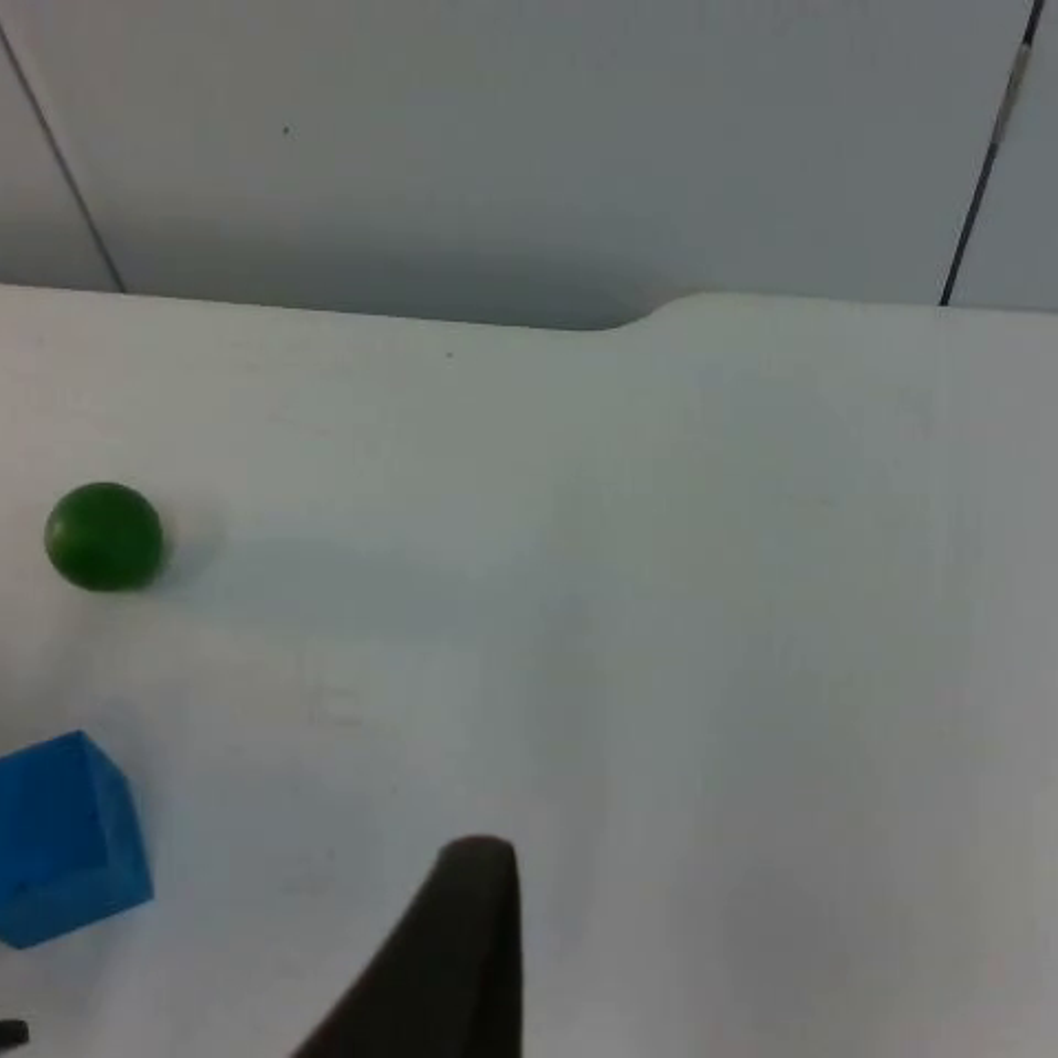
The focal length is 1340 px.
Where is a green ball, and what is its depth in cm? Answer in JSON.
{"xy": [104, 541], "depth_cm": 52.0}
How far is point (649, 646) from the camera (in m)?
0.53
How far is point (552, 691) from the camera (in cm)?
52.4
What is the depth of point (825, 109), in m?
0.53
